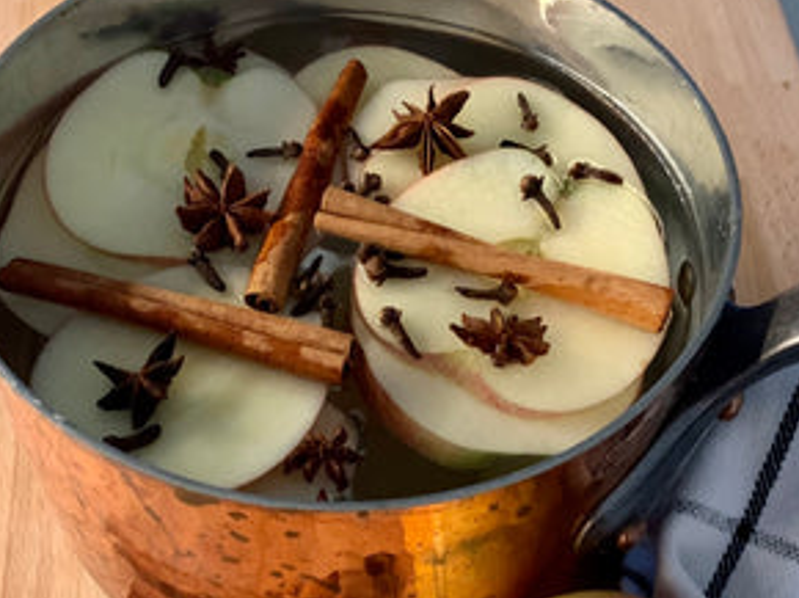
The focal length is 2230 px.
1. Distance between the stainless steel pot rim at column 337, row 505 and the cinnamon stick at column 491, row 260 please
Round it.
~9 centimeters
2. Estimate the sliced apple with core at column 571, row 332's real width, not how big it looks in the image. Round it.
~7 centimeters
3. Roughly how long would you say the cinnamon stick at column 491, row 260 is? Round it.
~8 centimeters
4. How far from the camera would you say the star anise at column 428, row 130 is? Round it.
~54 centimeters
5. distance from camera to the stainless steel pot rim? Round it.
~45 centimeters
